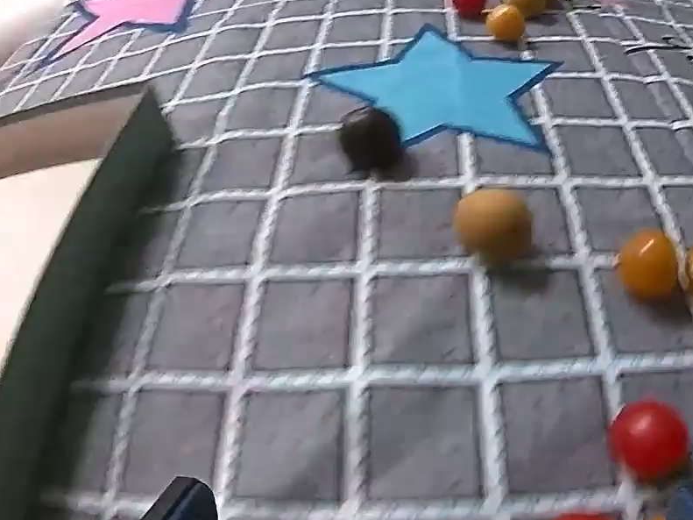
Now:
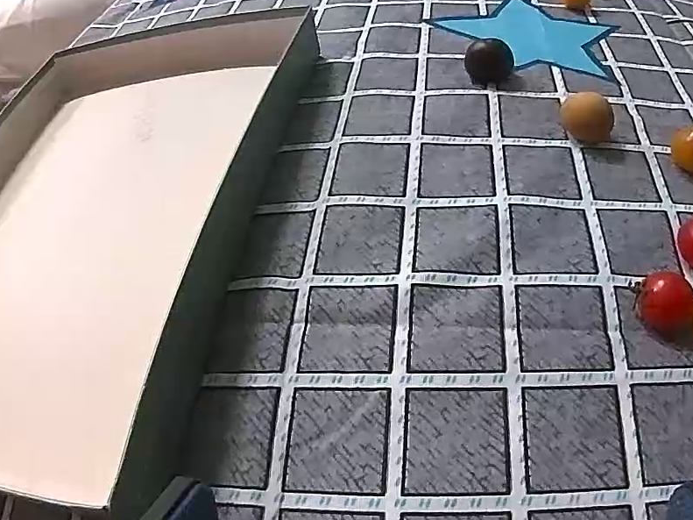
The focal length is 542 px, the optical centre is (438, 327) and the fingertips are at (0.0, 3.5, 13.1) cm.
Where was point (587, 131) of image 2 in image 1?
[493, 247]
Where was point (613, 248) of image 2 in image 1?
[515, 453]
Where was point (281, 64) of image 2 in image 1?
[103, 165]
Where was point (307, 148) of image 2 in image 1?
[132, 289]
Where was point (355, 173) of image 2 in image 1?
[178, 334]
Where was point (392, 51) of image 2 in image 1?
[257, 126]
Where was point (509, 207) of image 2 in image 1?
[366, 390]
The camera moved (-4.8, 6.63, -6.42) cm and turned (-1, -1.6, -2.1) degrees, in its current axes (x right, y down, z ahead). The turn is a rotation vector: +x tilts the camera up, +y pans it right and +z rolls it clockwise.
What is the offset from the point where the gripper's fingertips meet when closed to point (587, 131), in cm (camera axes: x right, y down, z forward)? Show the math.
Match in image 1: (493, 247)
Lens distortion: too large to triangulate
Estimated depth ≈ 24.3 cm
Right of the camera ≈ 7.2 cm
Down from the camera ≈ -9.5 cm
From the fingertips = (right, down, depth) - fingertips = (7.2, -9.5, 24.3) - (0.0, 3.5, 13.1) = (7.2, -13.0, 11.2) cm
Would the fingertips close on that exact spot? no
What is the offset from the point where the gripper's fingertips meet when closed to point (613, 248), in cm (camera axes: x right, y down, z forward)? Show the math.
Match in image 1: (515, 453)
Lens distortion: small
With the camera's turn undone = (515, 453) rotated by (1, 1.6, 2.1) degrees = (526, 447)
Parallax in y = 447 - 248 = 199 px
Pixels from centre = 447 - 327 = 120 px
Depth = (focal length × move down - pixels from centre × move ahead) / parallax = (542 × 6.63 - 120 × (-6.42)) / 199 = (3593.46 - (-770.4)) / 199 = 4363.86 / 199 = 21.9 cm
Right of the camera ≈ 7.4 cm
Down from the camera ≈ -3.3 cm
From the fingertips = (right, down, depth) - fingertips = (7.4, -3.3, 21.9) - (0.0, 3.5, 13.1) = (7.4, -6.8, 8.8) cm
Would the fingertips close on that exact spot? no
